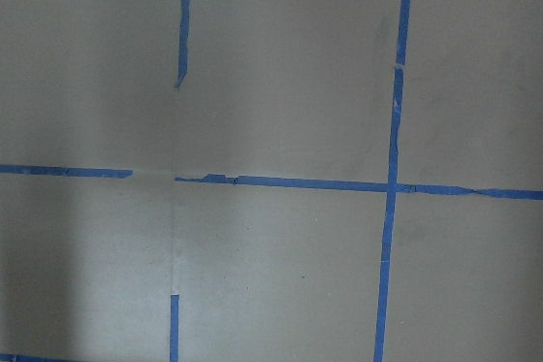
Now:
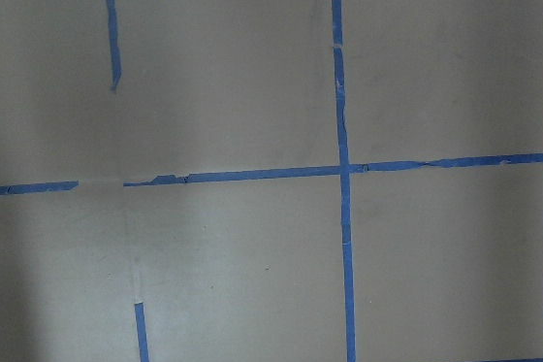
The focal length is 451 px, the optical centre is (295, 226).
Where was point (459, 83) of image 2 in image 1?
[517, 115]
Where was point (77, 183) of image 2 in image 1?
[131, 173]
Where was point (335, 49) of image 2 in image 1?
[397, 70]
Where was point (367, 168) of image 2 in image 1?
[414, 189]
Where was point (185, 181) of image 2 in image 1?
[234, 181]
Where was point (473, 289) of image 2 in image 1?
[508, 323]
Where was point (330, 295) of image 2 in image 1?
[362, 310]
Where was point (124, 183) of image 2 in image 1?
[176, 178]
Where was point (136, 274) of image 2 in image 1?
[176, 266]
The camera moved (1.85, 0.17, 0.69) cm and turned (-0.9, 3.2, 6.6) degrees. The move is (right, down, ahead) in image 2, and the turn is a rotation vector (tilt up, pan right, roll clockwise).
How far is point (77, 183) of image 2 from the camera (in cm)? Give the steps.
In image 1: (131, 173)
Lens distortion: small
Without the rotation = (131, 173) rotated by (0.9, -3.2, -6.6) degrees = (96, 186)
Disparity in x = 96 - 77 = 19 px
Pixels from centre = 96 - 295 = -199 px
Depth = (focal length * move right - pixels from centre * move ahead) / disparity = (451 * 1.85 - (-199) * 0.69) / 19 = (834.35 - (-137.31)) / 19 = 971.66 / 19 = 51.1 cm
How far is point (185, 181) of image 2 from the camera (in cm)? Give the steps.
In image 1: (234, 181)
Lens distortion: small
Without the rotation = (234, 181) rotated by (0.9, -3.2, -6.6) degrees = (203, 182)
Disparity in x = 203 - 185 = 18 px
Pixels from centre = 203 - 295 = -92 px
Depth = (focal length * move right - pixels from centre * move ahead) / disparity = (451 * 1.85 - (-92) * 0.69) / 18 = (834.35 - (-63.48)) / 18 = 897.83 / 18 = 49.9 cm
